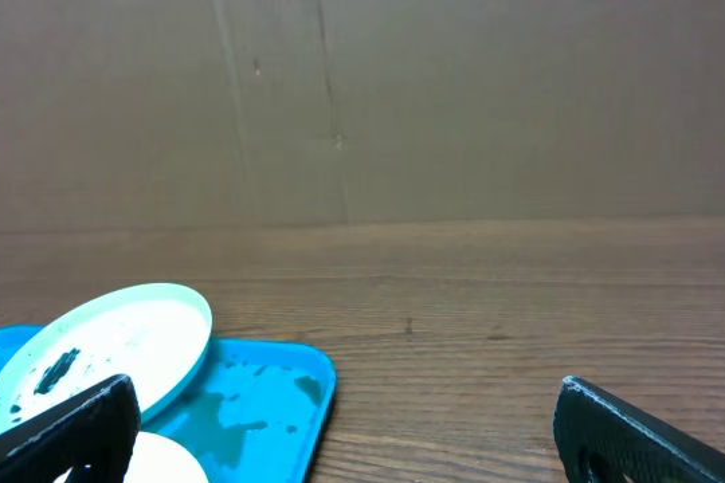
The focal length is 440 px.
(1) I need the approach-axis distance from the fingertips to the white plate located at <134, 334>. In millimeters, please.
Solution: About 272 millimeters
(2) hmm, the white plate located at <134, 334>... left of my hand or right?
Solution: Left
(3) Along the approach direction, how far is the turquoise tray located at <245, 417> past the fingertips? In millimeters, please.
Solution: About 173 millimeters
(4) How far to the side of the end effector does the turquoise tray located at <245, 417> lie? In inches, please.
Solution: 3 inches left
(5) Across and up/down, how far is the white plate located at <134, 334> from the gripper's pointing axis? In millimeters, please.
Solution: 205 millimeters left and 188 millimeters down
